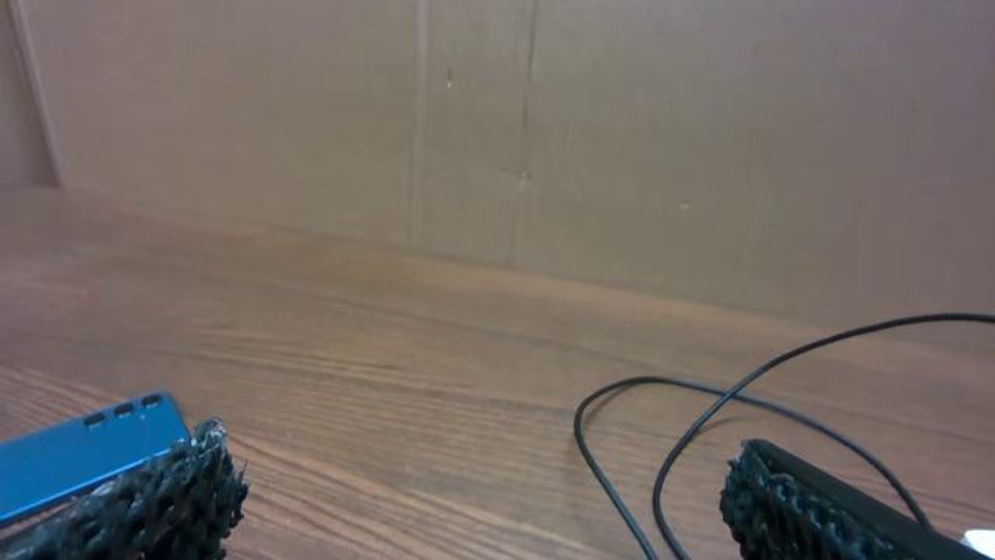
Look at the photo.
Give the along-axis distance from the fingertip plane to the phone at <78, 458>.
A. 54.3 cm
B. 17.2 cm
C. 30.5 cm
B
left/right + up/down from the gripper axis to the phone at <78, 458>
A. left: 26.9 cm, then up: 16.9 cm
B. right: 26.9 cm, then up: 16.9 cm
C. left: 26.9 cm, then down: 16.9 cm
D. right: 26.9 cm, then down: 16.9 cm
C
